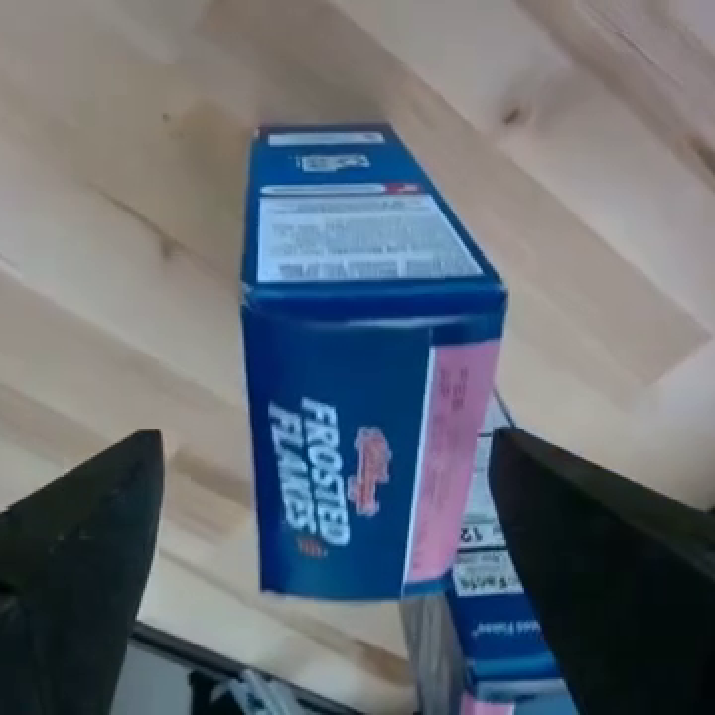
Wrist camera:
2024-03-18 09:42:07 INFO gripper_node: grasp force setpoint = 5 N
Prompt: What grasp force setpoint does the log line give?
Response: 5 N

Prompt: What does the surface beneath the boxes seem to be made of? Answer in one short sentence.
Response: It seems to be made of light-coloured wood.

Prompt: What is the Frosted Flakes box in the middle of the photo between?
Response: The two dark gripper fingers

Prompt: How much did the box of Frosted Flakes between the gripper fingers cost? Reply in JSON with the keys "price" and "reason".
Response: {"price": null, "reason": "The photo doesn't show what the box cost."}

